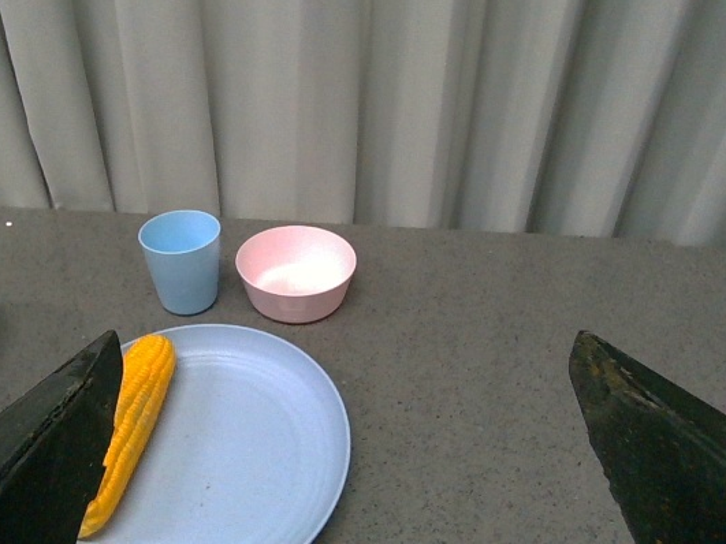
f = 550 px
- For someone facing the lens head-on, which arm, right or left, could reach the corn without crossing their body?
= right
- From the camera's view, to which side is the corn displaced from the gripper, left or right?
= left
